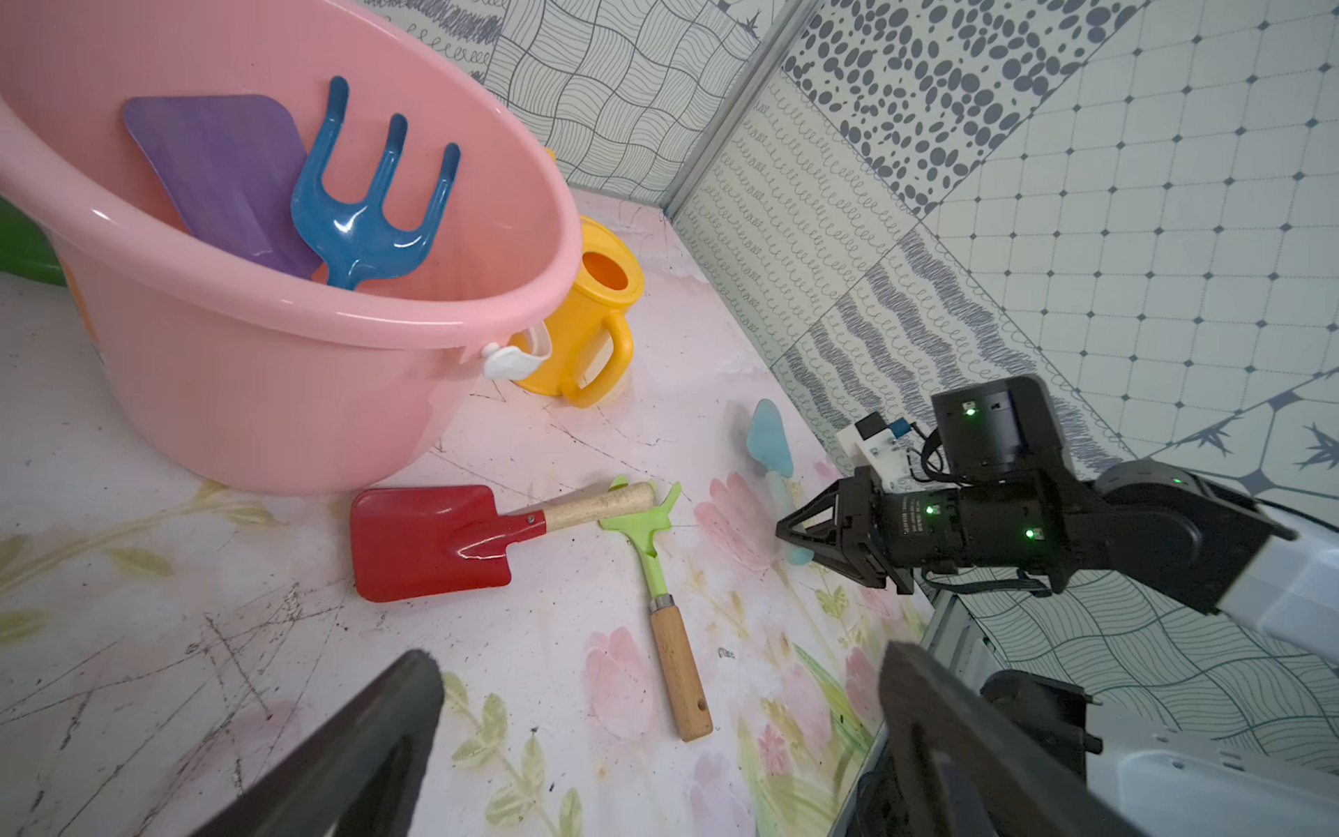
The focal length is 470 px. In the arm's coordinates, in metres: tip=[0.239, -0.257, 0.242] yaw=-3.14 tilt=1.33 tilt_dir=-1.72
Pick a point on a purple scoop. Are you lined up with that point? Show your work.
Purple scoop: at (225, 152)
Spot straight below the gripper: (416, 828)
Error right in the image ≈ -0.205 m
Error up in the image ≈ 0.224 m
Image right, in the arm's axes = (cos(yaw), sin(yaw)) = (cos(-3.14), sin(-3.14)) = (-1.000, -0.002)
Image up, in the arm's axes = (-sin(yaw), cos(yaw)) = (0.002, -1.000)
Move = error right × image right + error up × image up = -0.205 × (-1.000, -0.002) + 0.224 × (0.002, -1.000) = (0.205, -0.224) m
Target = tip + move = (0.239, -0.257) + (0.205, -0.224) = (0.444, -0.481) m
Distance to move = √(0.205² + (-0.224)²) = 0.304 m
Lined up (within 0.02 m)? 0.304 ≥ 0.02, so no
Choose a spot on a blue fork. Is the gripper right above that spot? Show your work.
Blue fork: at (365, 248)
Spot straight below the gripper: (416, 828)
Error right in the image ≈ -0.135 m
Error up in the image ≈ 0.223 m
Image right, in the arm's axes = (cos(yaw), sin(yaw)) = (cos(-3.14), sin(-3.14)) = (-1.000, -0.002)
Image up, in the arm's axes = (-sin(yaw), cos(yaw)) = (0.002, -1.000)
Move = error right × image right + error up × image up = -0.135 × (-1.000, -0.002) + 0.223 × (0.002, -1.000) = (0.135, -0.223) m
Target = tip + move = (0.239, -0.257) + (0.135, -0.223) = (0.374, -0.480) m
Distance to move = √(0.135² + (-0.223)²) = 0.261 m
Lined up (within 0.02 m)? 0.261 ≥ 0.02, so no
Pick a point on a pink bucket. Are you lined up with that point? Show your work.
Pink bucket: at (295, 385)
Spot straight below the gripper: (416, 828)
Error right in the image ≈ -0.113 m
Error up in the image ≈ 0.104 m
Image right, in the arm's axes = (cos(yaw), sin(yaw)) = (cos(-3.14), sin(-3.14)) = (-1.000, -0.002)
Image up, in the arm's axes = (-sin(yaw), cos(yaw)) = (0.002, -1.000)
Move = error right × image right + error up × image up = -0.113 × (-1.000, -0.002) + 0.104 × (0.002, -1.000) = (0.113, -0.104) m
Target = tip + move = (0.239, -0.257) + (0.113, -0.104) = (0.352, -0.361) m
Distance to move = √(0.113² + (-0.104)²) = 0.154 m
Lined up (within 0.02 m)? 0.154 ≥ 0.02, so no
